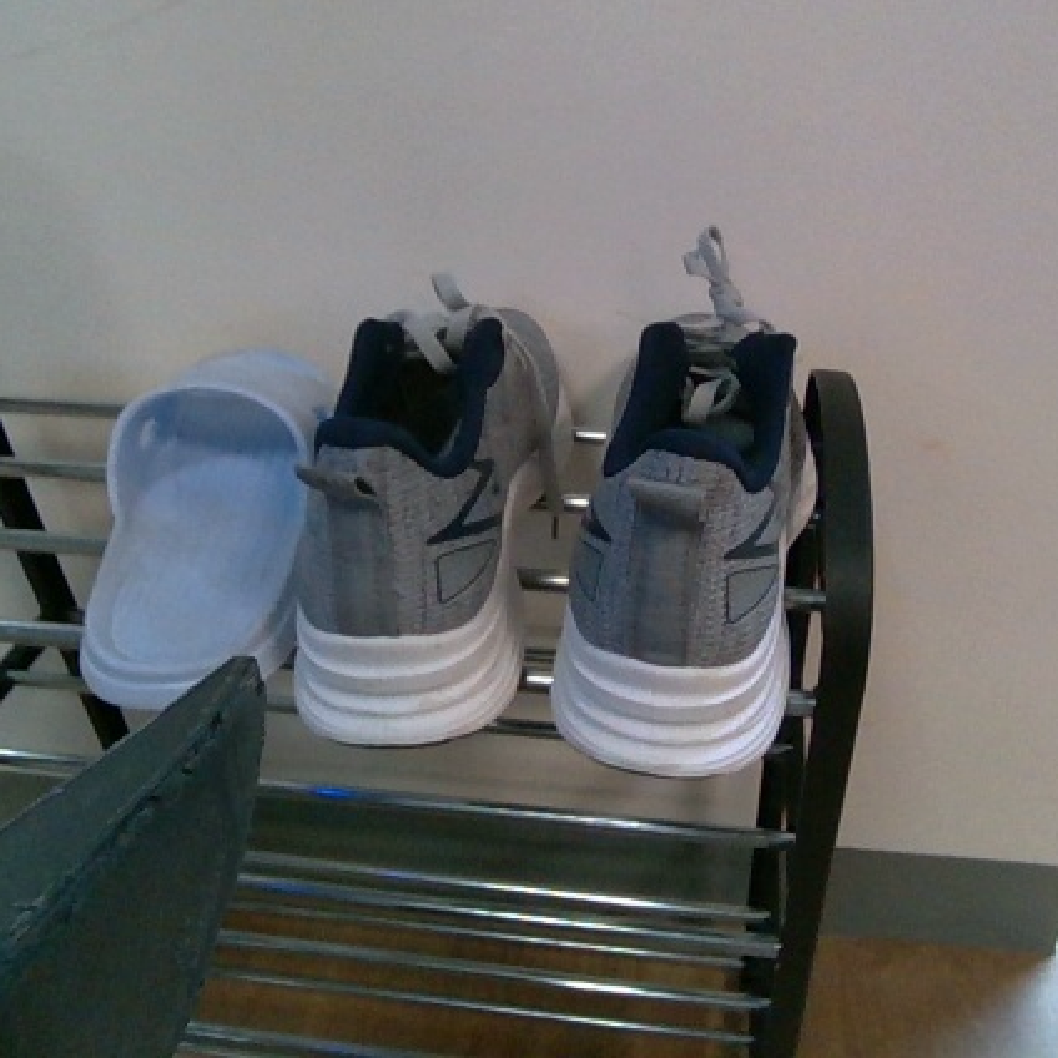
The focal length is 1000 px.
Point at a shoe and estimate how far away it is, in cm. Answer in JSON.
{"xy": [442, 440], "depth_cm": 35.7}
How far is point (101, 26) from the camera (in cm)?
50.2
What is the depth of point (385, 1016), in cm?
77.8
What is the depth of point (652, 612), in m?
0.330
